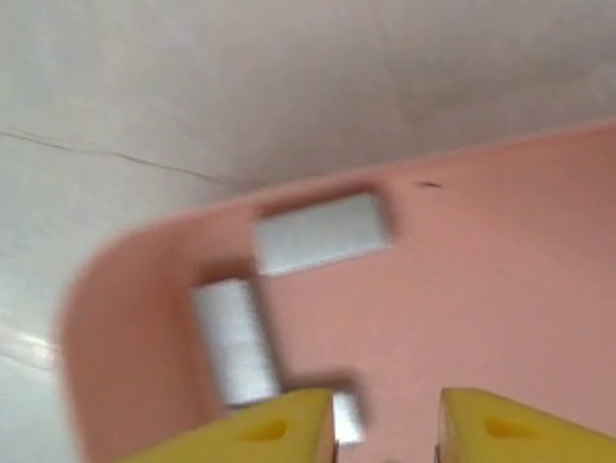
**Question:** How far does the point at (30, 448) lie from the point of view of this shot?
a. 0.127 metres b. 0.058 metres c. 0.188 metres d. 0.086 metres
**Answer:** c

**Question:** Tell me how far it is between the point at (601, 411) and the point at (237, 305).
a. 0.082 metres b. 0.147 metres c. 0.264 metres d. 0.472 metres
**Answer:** a

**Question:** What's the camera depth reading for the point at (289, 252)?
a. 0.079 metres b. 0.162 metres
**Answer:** b

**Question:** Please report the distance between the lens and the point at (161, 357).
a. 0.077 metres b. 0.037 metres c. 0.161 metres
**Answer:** c

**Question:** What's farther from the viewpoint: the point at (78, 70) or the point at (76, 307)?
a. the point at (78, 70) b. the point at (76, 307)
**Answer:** a

